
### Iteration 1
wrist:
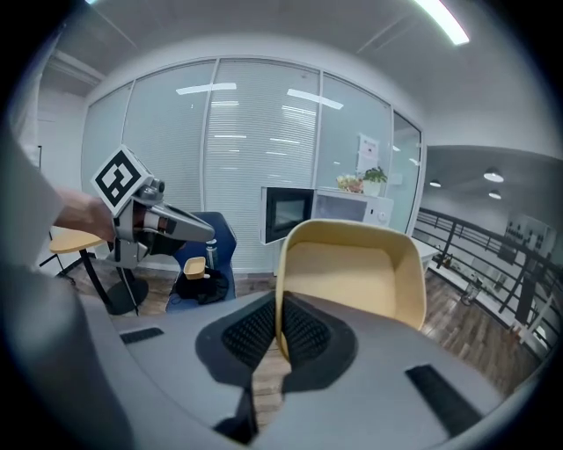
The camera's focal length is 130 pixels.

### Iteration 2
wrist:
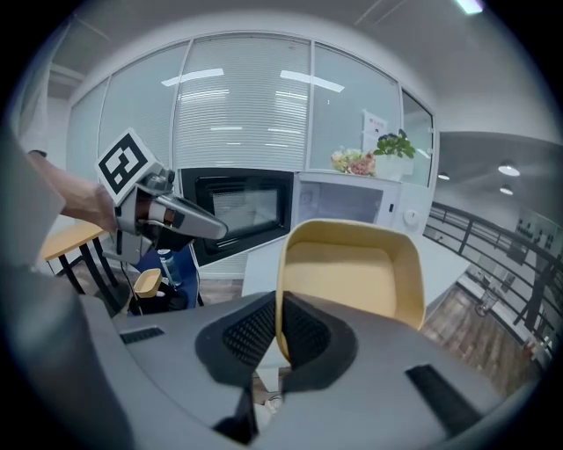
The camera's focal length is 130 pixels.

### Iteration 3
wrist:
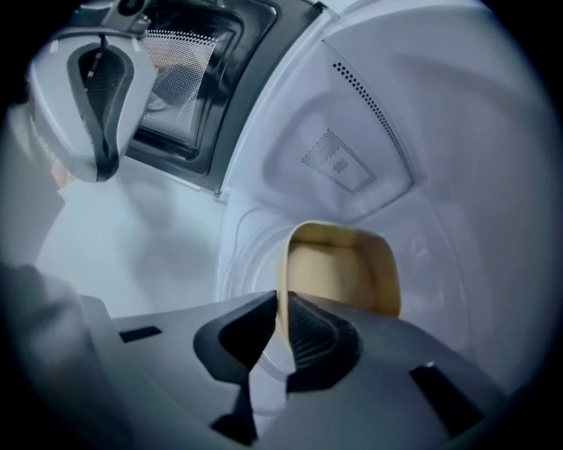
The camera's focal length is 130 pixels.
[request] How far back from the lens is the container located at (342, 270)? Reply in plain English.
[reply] It's about 5.6 inches away.
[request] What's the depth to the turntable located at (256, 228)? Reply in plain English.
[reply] Roughly 6.0 inches.
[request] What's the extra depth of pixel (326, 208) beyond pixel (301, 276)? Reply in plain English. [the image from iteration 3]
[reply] Something like 3.8 inches.
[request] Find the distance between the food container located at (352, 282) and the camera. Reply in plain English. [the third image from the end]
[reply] It's roughly 5.5 inches from the lens.
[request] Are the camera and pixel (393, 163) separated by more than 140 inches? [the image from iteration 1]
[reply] No
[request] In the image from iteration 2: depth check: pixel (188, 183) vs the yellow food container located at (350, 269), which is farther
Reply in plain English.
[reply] That's pixel (188, 183).
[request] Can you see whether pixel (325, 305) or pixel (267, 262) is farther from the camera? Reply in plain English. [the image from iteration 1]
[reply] Pixel (267, 262) is further away.
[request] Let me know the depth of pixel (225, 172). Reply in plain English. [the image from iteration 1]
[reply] That's 43.4 inches.
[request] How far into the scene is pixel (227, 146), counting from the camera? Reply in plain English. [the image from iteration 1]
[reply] Its depth is about 40.7 inches.
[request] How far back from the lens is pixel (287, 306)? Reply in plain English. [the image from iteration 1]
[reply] Pixel (287, 306) sits about 3.7 inches away.
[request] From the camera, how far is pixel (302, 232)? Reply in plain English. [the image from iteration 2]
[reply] It's 5.2 inches away.
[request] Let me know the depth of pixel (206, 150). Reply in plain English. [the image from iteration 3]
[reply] Roughly 5.1 inches from the viewpoint.
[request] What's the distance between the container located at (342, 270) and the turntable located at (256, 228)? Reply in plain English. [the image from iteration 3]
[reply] I get 4.5 inches.
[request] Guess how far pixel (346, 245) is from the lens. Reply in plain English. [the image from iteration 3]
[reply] 5.8 inches, roughly.
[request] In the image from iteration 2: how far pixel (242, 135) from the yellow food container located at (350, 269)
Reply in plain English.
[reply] ~41.8 inches
